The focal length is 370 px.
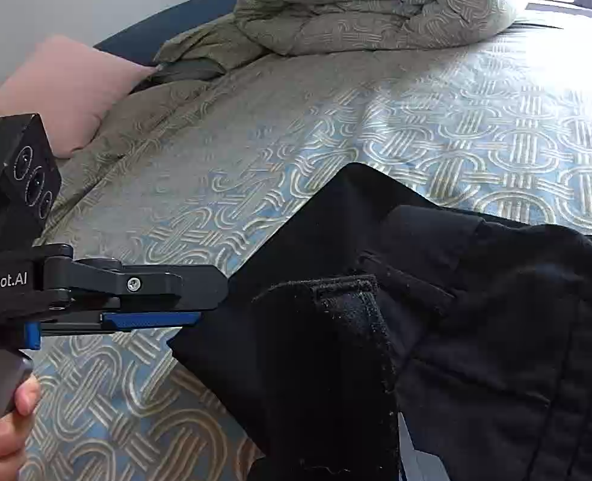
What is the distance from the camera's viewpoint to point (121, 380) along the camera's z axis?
0.220 m

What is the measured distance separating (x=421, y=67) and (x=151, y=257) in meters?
0.491

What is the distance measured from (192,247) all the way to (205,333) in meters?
0.131

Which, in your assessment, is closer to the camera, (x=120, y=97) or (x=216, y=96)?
(x=216, y=96)

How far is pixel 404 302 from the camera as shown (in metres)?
0.175

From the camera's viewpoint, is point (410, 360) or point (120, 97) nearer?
point (410, 360)

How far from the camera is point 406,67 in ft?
1.804

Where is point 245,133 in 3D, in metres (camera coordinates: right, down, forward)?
(-0.072, -0.154, 0.507)

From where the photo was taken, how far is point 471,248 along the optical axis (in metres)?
0.180

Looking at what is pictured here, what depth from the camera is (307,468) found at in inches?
2.49

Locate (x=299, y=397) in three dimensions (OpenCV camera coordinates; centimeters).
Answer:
(0.0, 2.9, 6.4)

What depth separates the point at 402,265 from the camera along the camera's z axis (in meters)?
0.188

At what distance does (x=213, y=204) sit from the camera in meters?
0.365

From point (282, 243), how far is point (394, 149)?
0.543 feet

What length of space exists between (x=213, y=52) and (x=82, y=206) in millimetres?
584

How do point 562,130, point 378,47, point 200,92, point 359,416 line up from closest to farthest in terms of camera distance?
point 359,416 → point 562,130 → point 378,47 → point 200,92

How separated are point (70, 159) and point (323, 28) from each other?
63.1cm

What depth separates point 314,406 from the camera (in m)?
0.063

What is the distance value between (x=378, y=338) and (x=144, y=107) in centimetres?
86.7

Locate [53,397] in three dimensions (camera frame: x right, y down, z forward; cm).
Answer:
(-20.1, 11.0, 23.3)

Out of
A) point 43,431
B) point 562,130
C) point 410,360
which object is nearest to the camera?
point 410,360

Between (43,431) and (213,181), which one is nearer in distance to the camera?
(43,431)

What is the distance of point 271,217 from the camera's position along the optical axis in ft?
1.006
